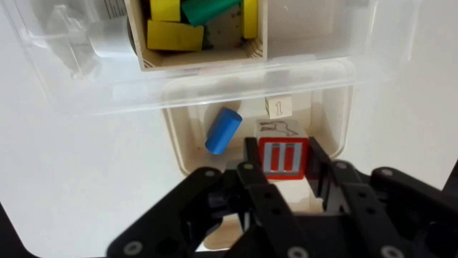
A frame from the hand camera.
the blue cylinder measured length (centimetres) = 7.0
straight-line distance the open beige clamshell container at column 194, row 159 to the small beige box at column 214, row 61 (centimetres) = 16.6
the blue cylinder observed depth (centimetres) = 37.0
the blue cylinder breadth (centimetres) = 3.8
farther item, the small beige box vs the block = small beige box
